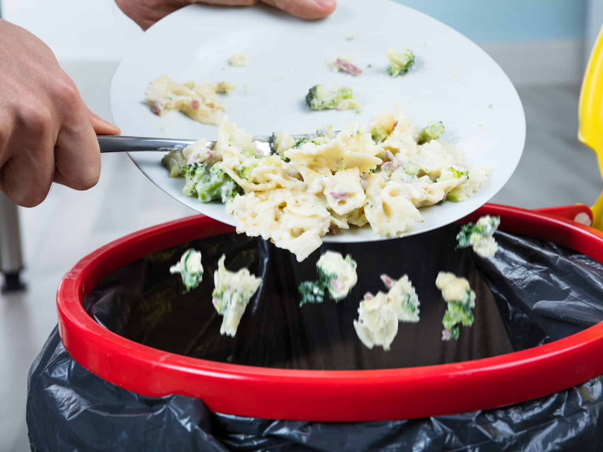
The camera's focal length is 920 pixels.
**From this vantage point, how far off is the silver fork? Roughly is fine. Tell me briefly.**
The depth is 59 cm.

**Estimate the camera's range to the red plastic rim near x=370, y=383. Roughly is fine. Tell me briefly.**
It's 47 cm away.

